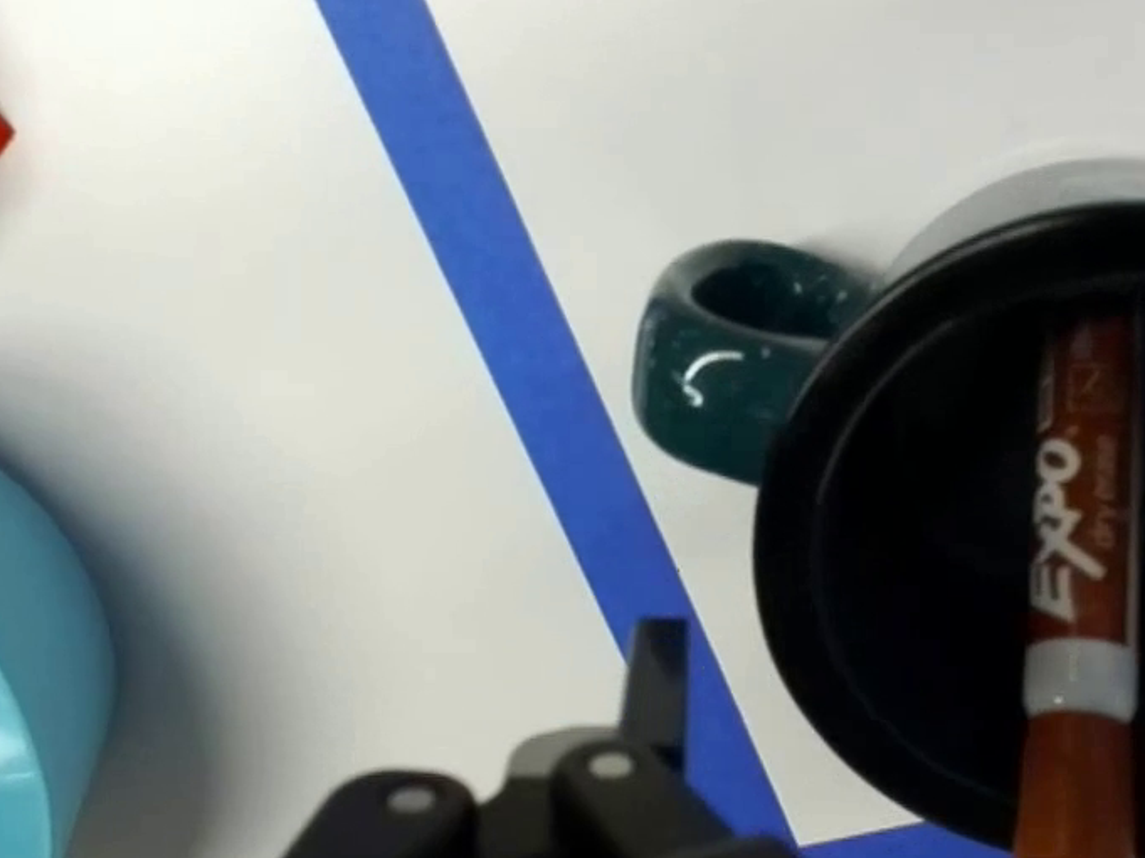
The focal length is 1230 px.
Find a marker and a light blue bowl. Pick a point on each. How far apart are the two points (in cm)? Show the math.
Marker: pixel (1075, 613), depth ≈ 19.2 cm
Light blue bowl: pixel (37, 613), depth ≈ 30.0 cm
Difference across the image ≈ 21.8 cm
Depth difference = 30.0 - 19.2 = 10.8 cm
Total distance = sqrt(difference across the image^2 + depth difference^2) = sqrt(21.8^2 + 10.8^2) = 24.3 cm
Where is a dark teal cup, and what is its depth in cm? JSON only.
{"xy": [1117, 233], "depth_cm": 16.2}
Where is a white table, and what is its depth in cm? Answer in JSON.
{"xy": [306, 360], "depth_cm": 29.9}
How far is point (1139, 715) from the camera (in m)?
0.19
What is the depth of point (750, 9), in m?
0.24
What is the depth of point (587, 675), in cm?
31.8
